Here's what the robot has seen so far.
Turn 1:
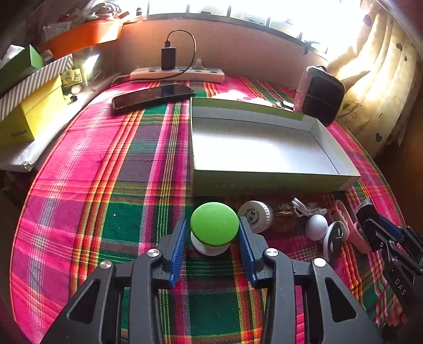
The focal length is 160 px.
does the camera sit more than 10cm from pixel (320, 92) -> Yes
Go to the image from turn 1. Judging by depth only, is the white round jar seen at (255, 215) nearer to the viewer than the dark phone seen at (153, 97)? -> Yes
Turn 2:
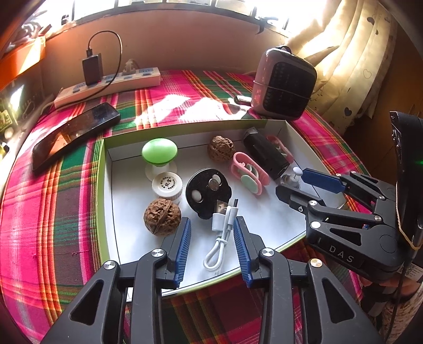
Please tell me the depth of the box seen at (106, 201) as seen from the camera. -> 11.5cm
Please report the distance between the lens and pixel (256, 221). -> 14.9cm
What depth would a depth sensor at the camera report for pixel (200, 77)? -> 35.8cm
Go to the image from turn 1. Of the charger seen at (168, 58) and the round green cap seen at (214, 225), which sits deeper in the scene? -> The charger
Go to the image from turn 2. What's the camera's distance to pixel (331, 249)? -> 7.9cm
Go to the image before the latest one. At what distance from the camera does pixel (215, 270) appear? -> 11.3cm
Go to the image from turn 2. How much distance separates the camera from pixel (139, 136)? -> 15.0cm
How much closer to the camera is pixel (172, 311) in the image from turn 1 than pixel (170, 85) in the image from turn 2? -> 21.6cm
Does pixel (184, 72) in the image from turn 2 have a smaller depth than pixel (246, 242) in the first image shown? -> No
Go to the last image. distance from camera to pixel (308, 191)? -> 18.5cm
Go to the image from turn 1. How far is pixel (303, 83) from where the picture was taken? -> 26.5cm
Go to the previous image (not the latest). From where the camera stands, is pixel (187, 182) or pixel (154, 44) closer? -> Pixel (187, 182)
